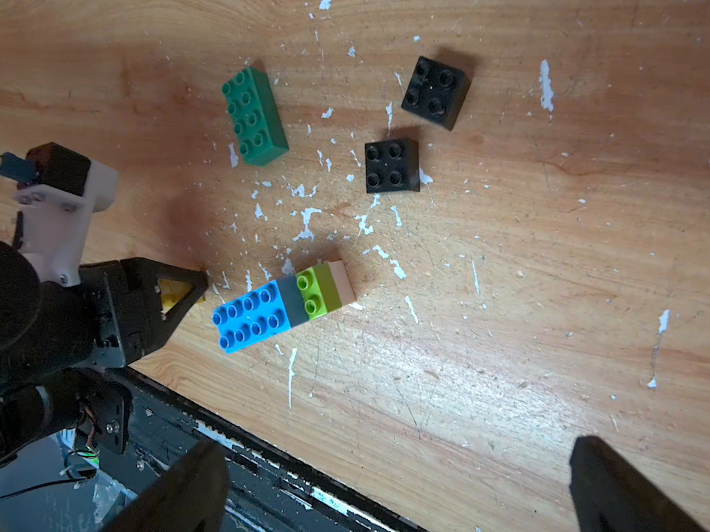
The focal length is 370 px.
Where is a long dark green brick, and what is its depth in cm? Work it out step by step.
Location: (255, 117)
Endpoints: (233, 122), (277, 109)
Size in pixels = √((277 − 233)² + (122 − 109)²) = 46 px
True size ≈ 3.6 cm
Depth = focal length × true size ÷ size in pixels = 370 × 3.6 ÷ 46 = 29.0 cm
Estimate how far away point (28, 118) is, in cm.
46.5
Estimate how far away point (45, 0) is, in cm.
43.4
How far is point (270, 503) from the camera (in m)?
0.340
